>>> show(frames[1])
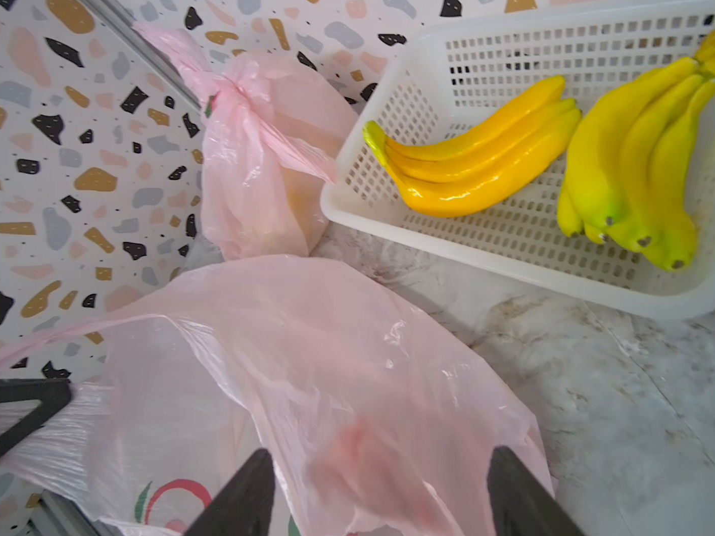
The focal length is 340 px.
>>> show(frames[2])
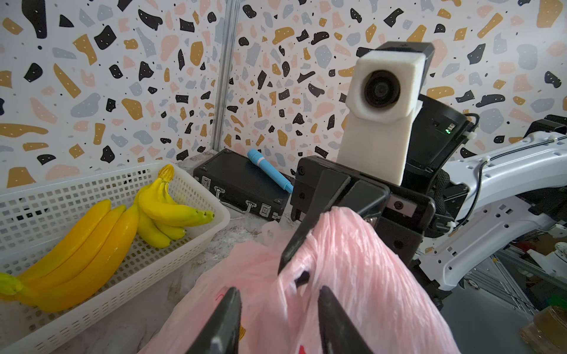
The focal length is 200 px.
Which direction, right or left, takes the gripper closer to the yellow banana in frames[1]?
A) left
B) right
B
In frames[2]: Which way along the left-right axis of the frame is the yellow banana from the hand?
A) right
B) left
B
